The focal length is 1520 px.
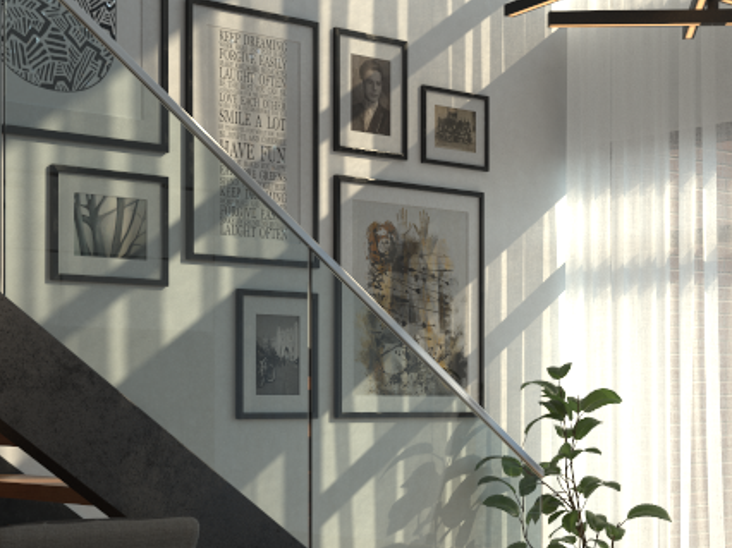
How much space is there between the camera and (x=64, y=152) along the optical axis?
13.3 ft

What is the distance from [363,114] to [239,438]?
7.61ft

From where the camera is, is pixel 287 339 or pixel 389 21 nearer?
pixel 287 339

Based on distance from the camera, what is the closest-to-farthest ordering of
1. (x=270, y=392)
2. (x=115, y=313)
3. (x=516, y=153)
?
(x=115, y=313) → (x=270, y=392) → (x=516, y=153)

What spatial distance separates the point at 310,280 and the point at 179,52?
60.3 inches

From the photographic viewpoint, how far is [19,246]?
12.9 ft

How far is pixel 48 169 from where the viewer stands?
13.1 feet

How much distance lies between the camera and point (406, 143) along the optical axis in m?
6.53

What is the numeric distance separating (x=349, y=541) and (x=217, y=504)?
0.56m

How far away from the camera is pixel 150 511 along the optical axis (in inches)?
161

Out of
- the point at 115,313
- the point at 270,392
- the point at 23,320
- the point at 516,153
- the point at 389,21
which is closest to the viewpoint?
the point at 23,320

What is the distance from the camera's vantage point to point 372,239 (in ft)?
20.9

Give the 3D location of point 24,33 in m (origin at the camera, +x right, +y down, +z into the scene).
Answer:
(-0.89, -0.63, 3.99)

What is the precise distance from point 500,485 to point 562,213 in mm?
2360

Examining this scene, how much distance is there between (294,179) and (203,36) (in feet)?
2.21

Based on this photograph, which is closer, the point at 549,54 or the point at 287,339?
the point at 287,339

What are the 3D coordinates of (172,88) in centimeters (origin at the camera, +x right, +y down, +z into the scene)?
(-72, -69, 573)

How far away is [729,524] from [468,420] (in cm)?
192

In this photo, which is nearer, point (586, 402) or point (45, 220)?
point (45, 220)

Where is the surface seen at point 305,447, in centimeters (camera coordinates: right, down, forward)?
(-18, 52, 454)

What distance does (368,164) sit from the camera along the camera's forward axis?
640cm

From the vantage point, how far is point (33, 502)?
17.0 feet

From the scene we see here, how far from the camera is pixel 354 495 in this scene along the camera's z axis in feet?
15.3
